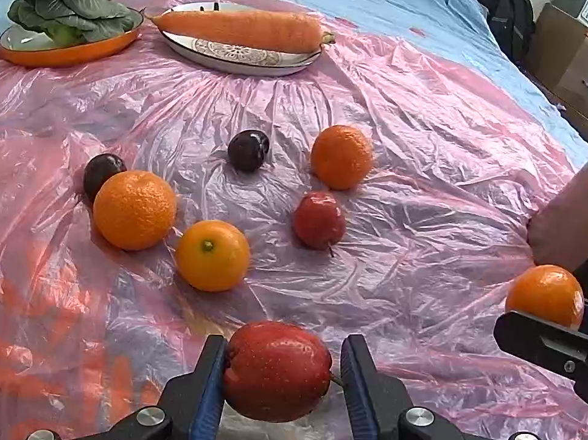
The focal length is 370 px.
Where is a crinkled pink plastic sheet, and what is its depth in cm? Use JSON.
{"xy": [431, 216], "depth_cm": 26.4}
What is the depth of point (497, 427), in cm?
17.0
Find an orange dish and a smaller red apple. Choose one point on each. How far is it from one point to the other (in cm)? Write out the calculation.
Orange dish: pixel (67, 51), depth ≈ 27.5 cm
Smaller red apple: pixel (320, 219), depth ≈ 21.3 cm
Gap across the image ≈ 28.1 cm
Depth gap = 27.5 - 21.3 = 6.2 cm
Total distance = √(gap across the image² + depth gap²) = √(28.1² + 6.2²) = 28.8 cm
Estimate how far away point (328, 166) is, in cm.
25.0
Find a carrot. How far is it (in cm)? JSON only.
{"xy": [237, 28], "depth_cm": 34.1}
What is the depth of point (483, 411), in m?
0.174
